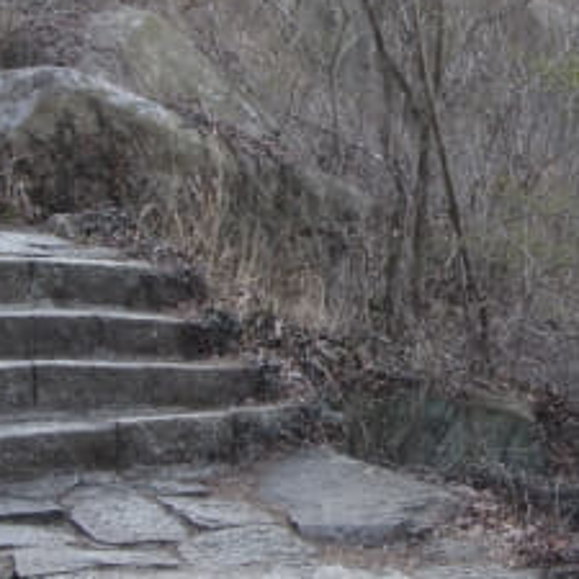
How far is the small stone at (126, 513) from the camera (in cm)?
359.9
